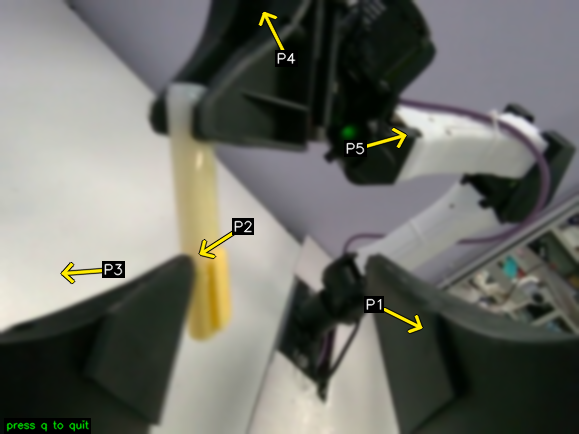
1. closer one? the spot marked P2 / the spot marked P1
the spot marked P1
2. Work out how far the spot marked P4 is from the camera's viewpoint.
18.4 centimetres
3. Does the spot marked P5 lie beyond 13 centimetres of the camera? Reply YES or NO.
YES
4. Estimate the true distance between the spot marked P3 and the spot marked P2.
26.0 centimetres
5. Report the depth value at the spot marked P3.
33.9 centimetres
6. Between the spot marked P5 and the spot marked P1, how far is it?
25.9 centimetres
